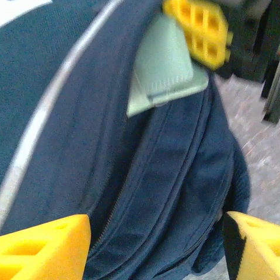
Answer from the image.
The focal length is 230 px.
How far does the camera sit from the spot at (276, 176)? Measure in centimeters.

around 29.1 centimeters

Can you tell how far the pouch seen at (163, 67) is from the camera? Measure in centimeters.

around 15.3 centimeters

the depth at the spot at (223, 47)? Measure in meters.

around 0.133 meters

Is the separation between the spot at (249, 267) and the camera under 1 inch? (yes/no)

no

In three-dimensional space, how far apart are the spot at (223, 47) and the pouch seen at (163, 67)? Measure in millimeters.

around 40 millimeters

